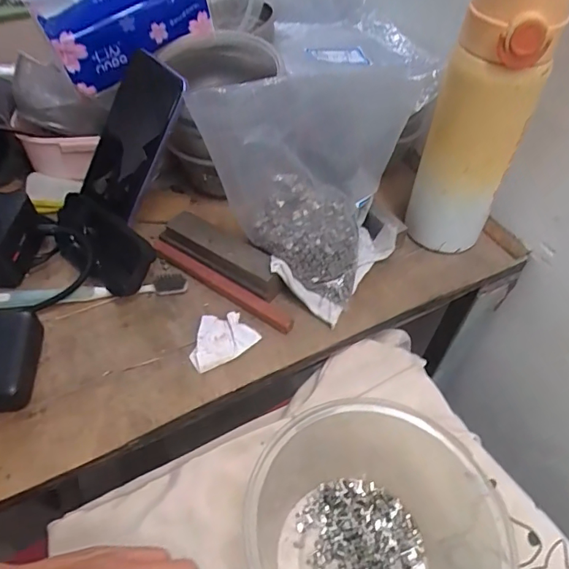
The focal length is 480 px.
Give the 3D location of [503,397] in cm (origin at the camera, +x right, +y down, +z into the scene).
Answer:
(24.2, 12.4, 52.9)

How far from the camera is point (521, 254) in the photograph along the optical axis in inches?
17.80

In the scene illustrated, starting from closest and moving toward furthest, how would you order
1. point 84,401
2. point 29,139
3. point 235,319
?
point 84,401 < point 235,319 < point 29,139

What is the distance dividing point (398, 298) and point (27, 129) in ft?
1.216

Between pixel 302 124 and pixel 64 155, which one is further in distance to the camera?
pixel 64 155

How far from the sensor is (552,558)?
31.9cm

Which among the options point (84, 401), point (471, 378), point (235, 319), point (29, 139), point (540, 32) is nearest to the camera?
point (540, 32)

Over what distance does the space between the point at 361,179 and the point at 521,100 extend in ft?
0.427

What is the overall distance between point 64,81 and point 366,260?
316mm

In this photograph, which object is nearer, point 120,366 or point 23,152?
point 120,366

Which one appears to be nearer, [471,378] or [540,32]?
[540,32]

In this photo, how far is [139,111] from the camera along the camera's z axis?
495mm

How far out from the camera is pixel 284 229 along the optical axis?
16.03 inches

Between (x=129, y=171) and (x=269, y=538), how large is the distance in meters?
0.534

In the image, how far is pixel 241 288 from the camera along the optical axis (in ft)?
1.304

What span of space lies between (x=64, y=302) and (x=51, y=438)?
115mm

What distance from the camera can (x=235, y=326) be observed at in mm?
382

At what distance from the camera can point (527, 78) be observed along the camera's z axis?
320 mm

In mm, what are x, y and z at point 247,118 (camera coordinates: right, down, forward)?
(-26, -118, 342)

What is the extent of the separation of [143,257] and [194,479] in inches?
6.82

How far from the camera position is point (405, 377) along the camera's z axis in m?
0.397

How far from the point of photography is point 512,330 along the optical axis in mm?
499

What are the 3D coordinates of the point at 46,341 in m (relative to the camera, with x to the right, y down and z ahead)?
(-0.185, 0.044, 0.372)
